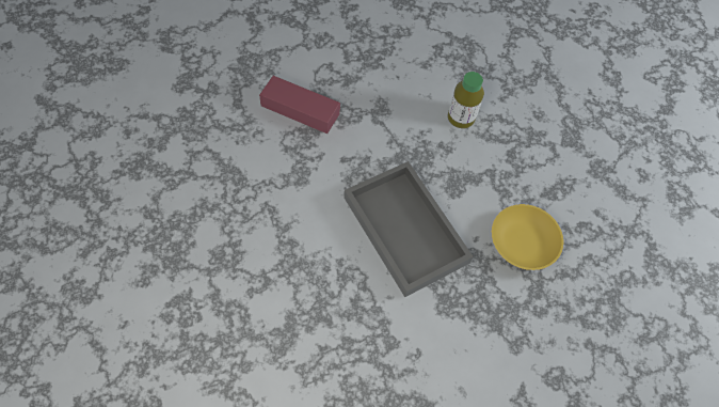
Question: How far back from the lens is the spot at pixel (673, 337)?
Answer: 906 millimeters

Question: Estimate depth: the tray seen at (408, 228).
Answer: 963 millimeters

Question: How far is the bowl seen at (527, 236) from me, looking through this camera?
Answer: 965 millimeters

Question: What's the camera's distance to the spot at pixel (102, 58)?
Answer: 1090 millimeters

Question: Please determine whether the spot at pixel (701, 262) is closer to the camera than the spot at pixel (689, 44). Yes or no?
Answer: Yes

